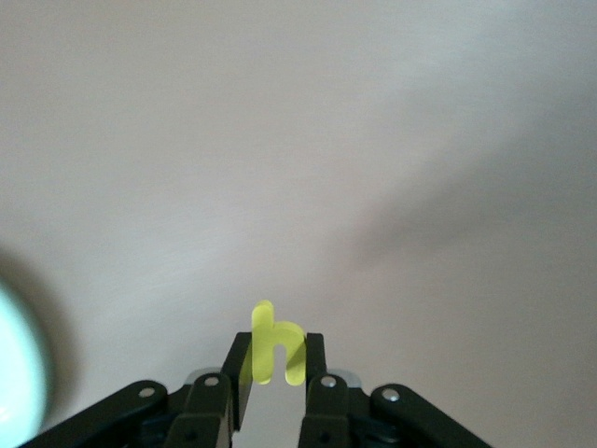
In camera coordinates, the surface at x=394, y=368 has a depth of 258 mm.
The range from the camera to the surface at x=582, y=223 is 232 mm.
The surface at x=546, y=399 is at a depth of 250 mm.
